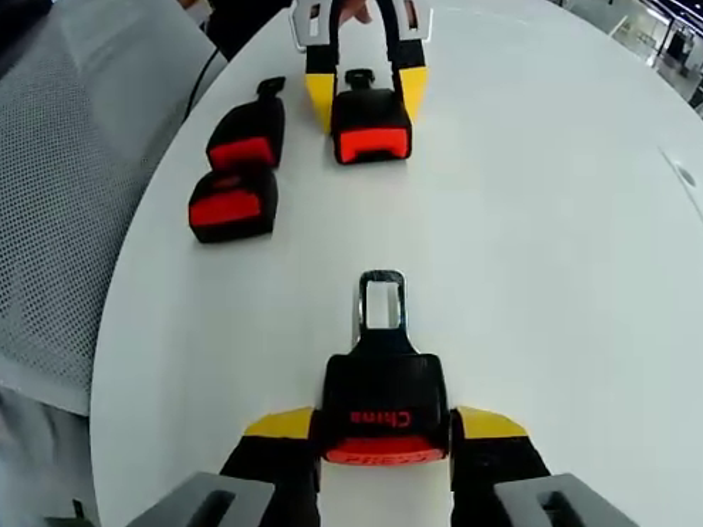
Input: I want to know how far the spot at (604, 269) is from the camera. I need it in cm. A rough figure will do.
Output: 15 cm
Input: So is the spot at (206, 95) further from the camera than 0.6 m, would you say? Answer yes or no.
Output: no
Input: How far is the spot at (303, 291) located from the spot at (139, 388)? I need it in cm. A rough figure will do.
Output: 11 cm
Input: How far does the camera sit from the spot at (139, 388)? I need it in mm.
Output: 129 mm
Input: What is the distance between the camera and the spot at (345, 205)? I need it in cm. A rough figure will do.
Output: 18 cm
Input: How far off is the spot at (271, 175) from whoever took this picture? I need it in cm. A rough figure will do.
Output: 17 cm
